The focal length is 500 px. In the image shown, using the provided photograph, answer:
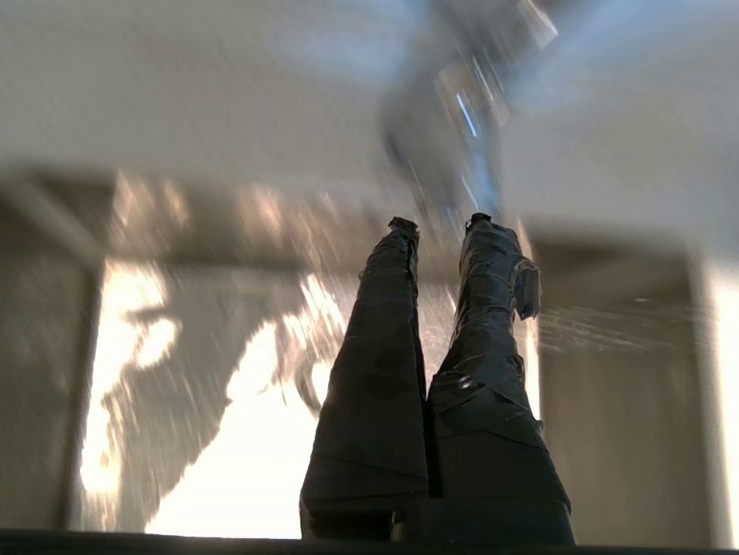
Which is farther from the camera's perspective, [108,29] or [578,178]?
[578,178]

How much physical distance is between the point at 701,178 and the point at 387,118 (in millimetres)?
276

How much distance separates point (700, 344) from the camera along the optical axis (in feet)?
1.31

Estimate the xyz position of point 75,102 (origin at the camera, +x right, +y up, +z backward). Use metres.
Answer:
(-0.172, 0.103, -0.292)

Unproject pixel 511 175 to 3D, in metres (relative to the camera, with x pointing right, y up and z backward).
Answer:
(0.105, 0.075, -0.372)

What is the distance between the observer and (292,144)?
0.33 meters

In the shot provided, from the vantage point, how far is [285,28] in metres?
0.32

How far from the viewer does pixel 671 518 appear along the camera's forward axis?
1.345 ft

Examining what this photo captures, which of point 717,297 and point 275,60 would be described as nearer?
point 275,60

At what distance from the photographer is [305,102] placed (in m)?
0.33

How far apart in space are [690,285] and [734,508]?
170 mm

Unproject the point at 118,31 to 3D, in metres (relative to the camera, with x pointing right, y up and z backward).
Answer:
(-0.152, 0.149, -0.301)

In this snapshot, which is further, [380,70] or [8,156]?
[380,70]

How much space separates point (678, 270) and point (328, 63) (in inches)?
12.80

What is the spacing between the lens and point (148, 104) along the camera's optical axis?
0.997ft

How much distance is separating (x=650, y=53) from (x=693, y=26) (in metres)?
0.03

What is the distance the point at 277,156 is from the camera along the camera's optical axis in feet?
1.06

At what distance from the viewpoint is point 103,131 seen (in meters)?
0.29

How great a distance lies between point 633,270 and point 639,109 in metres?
0.14

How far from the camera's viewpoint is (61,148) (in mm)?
288

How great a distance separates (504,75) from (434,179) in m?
0.10
